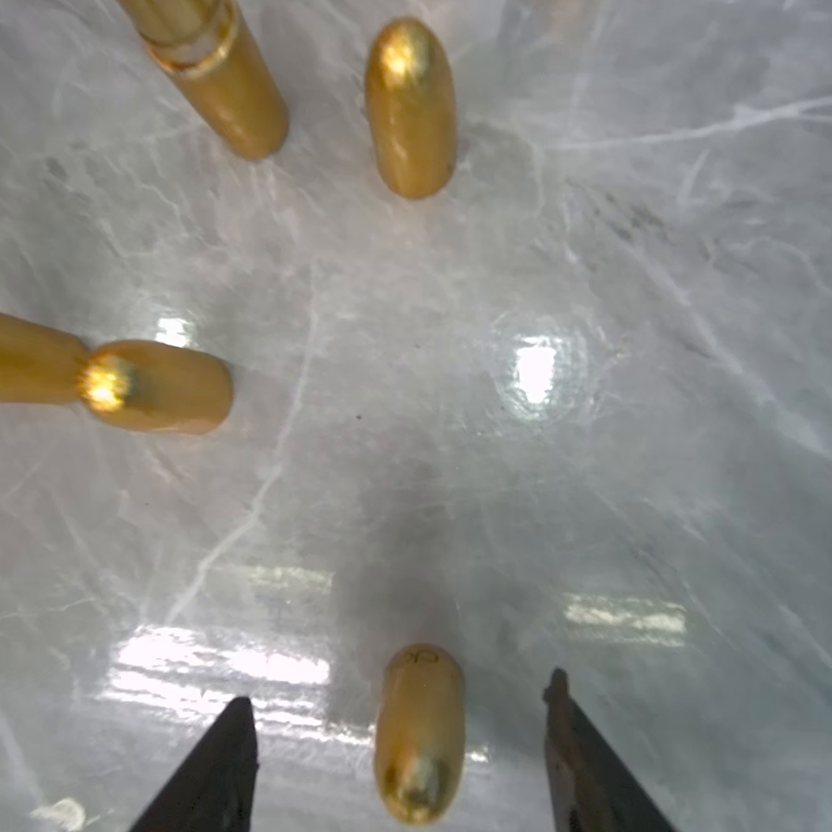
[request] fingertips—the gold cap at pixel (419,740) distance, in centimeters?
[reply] 0.5
